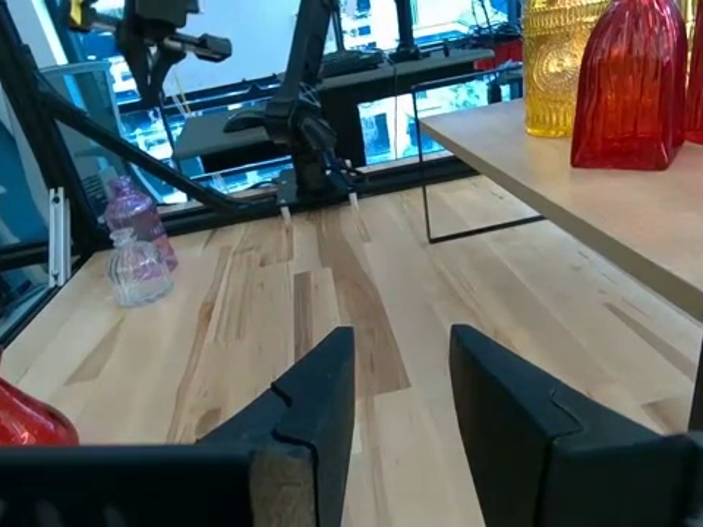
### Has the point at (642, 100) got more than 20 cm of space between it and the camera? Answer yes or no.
yes

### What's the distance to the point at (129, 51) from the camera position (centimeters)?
53.4 cm

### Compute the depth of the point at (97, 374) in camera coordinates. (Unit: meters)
0.438 m

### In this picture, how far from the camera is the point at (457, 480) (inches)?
10.8 in

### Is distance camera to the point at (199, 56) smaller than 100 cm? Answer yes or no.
yes

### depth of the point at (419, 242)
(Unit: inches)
22.7 in

